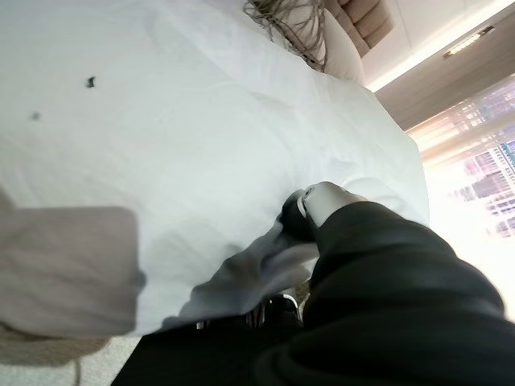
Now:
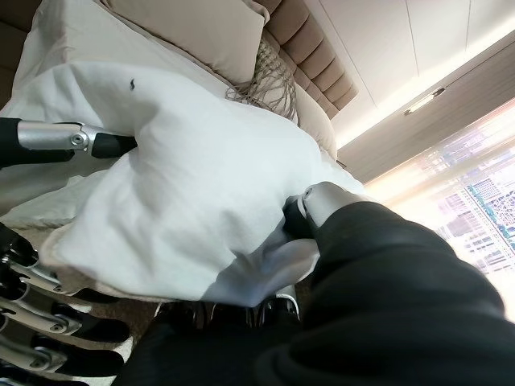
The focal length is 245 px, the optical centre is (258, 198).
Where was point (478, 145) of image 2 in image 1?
out of view
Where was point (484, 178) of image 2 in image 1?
out of view
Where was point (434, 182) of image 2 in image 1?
[465, 139]
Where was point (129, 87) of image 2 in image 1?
moved
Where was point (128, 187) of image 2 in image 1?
out of view
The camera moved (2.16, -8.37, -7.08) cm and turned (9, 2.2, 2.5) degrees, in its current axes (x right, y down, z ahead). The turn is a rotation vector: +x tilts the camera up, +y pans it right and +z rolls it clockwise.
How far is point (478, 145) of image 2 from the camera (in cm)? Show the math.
Same point in image 1: out of view, so can't triangulate
Depth by eye: about 187.0 cm
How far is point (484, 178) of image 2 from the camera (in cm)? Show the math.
Same point in image 1: out of view, so can't triangulate
Depth by eye: about 182.9 cm
